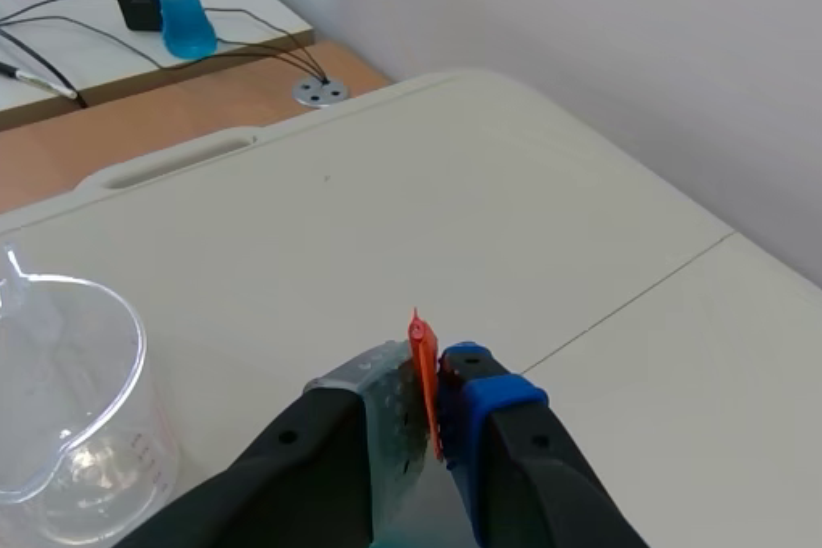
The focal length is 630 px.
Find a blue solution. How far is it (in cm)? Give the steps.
Pixel: (189, 37)
Edges: (164, 25), (206, 16)
Apparent span = sqrt((206 - 164)^2 + (25 - 16)^2) = 43 px
Real span: about 5.6 cm
Depth = focal length * real span / apparent span = 630 * 5.6 / 43 = 82.0 cm
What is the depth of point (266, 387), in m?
0.319
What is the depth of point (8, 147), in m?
0.716
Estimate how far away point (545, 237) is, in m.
0.407
